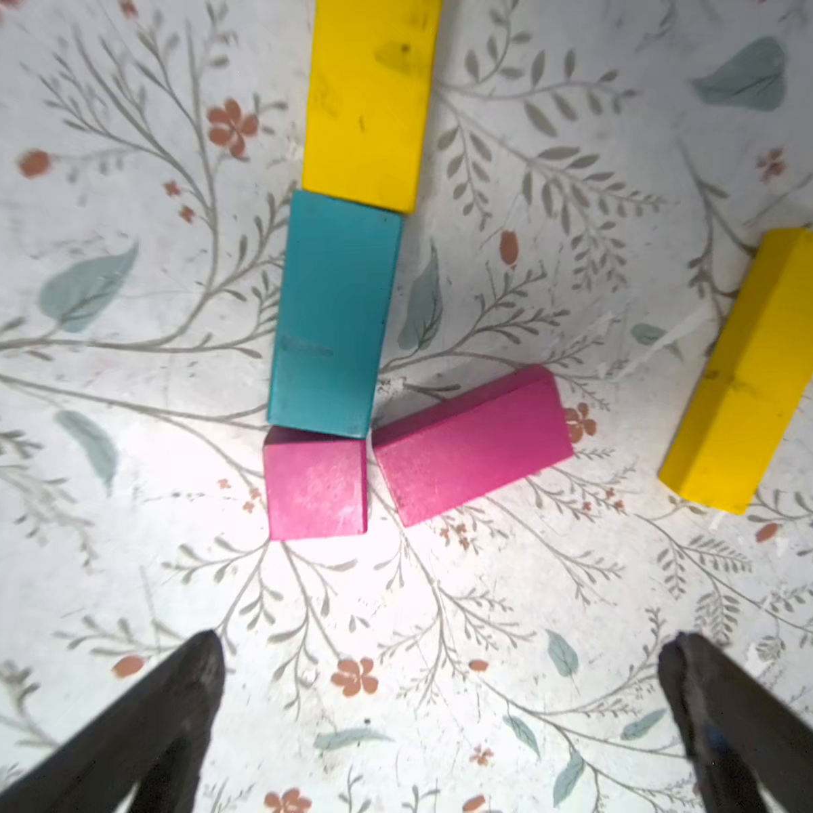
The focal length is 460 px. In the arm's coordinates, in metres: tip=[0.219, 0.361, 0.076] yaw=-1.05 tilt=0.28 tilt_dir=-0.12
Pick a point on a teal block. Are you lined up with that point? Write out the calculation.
Teal block: pixel (341, 255)
Where the gripper would land: (431, 529)
Gap right in the picture ≈ -0.024 m
Gap up in the picture ≈ 0.077 m
Picture right, in the arm's axes = (cos(yaw), sin(yaw)) = (cos(-1.05), sin(-1.05)) = (0.498, -0.867)
Picture up, in the arm's axes = (-sin(yaw), cos(yaw)) = (0.867, 0.498)
Move = gap right * picture right + gap up * picture up = -0.024 * (0.498, -0.867) + 0.077 * (0.867, 0.498) = (0.055, 0.059) m
New position = tip + move = (0.219, 0.361) + (0.055, 0.059) = (0.274, 0.420) m
Distance to move = sqrt(0.055^2 + 0.059^2) = 0.081 m
Lined up (within 0.02 m)? 0.081 >= 0.02, so no
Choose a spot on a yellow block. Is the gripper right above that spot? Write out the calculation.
Yellow block: pixel (801, 280)
Where the gripper would land: (431, 529)
Gap right in the picture ≈ 0.121 m
Gap up in the picture ≈ 0.071 m
Picture right, in the arm's axes = (cos(yaw), sin(yaw)) = (cos(-1.05), sin(-1.05)) = (0.498, -0.867)
Picture up, in the arm's axes = (-sin(yaw), cos(yaw)) = (0.867, 0.498)
Move = gap right * picture right + gap up * picture up = 0.121 * (0.498, -0.867) + 0.071 * (0.867, 0.498) = (0.122, -0.070) m
New position = tip + move = (0.219, 0.361) + (0.122, -0.070) = (0.341, 0.291) m
Distance to move = sqrt(0.122^2 + (-0.070)^2) = 0.141 m
Lined up (within 0.02 m)? 0.141 >= 0.02, so no
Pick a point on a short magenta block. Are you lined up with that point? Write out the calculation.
Short magenta block: pixel (458, 450)
Where the gripper would land: (431, 529)
Gap right in the picture ≈ 0.008 m
Gap up in the picture ≈ 0.024 m
Picture right, in the arm's axes = (cos(yaw), sin(yaw)) = (cos(-1.05), sin(-1.05)) = (0.498, -0.867)
Picture up, in the arm's axes = (-sin(yaw), cos(yaw)) = (0.867, 0.498)
Move = gap right * picture right + gap up * picture up = 0.008 * (0.498, -0.867) + 0.024 * (0.867, 0.498) = (0.025, 0.005) m
New position = tip + move = (0.219, 0.361) + (0.025, 0.005) = (0.244, 0.366) m
Distance to move = sqrt(0.025^2 + 0.005^2) = 0.025 m
Lined up (within 0.02 m)? 0.025 >= 0.02, so no
